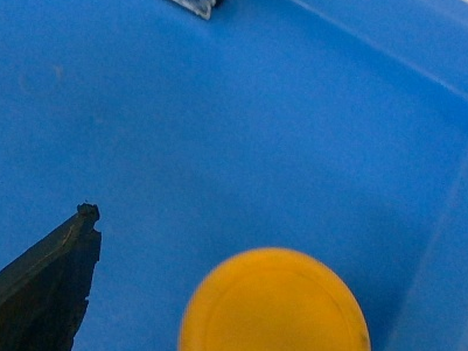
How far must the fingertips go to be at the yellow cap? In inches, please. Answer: 0.8 inches.
